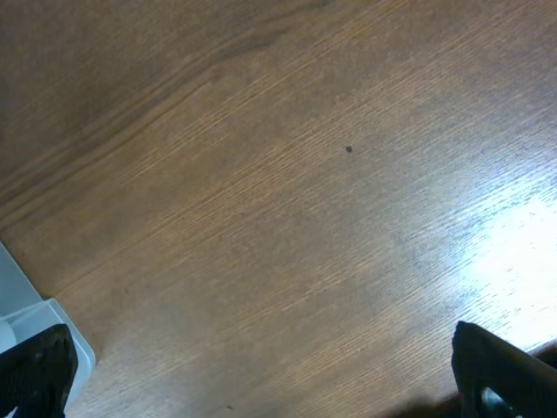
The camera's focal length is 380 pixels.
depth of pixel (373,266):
29.8 cm
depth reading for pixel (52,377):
8.3 cm
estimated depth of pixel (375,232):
29.5 cm
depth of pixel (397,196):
29.1 cm
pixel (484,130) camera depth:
28.4 cm
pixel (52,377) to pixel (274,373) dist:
25.3 cm
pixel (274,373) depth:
31.1 cm
